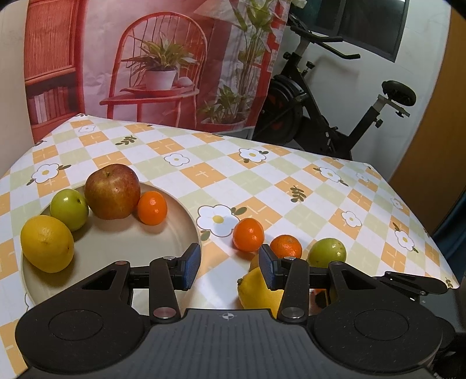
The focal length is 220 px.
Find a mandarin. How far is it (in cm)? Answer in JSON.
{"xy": [152, 208], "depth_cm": 22.8}
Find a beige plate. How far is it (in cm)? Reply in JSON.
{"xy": [181, 210], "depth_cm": 24.4}
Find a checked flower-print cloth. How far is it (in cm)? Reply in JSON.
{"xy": [262, 181], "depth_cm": 37.2}
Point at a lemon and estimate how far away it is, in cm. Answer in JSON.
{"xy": [259, 291], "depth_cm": 16.4}
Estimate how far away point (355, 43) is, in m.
1.07
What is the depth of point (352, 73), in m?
1.11
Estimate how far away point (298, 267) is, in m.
0.10
